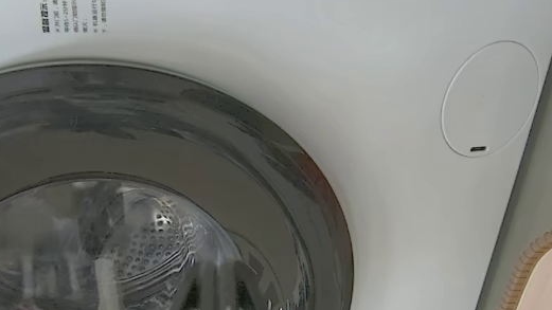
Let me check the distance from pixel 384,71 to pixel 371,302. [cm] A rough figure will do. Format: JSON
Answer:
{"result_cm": 24}
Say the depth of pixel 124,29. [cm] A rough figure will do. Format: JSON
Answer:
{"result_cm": 38}
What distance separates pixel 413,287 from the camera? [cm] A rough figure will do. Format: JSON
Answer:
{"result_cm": 56}
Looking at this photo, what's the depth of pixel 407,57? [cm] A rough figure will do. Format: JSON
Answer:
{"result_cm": 46}
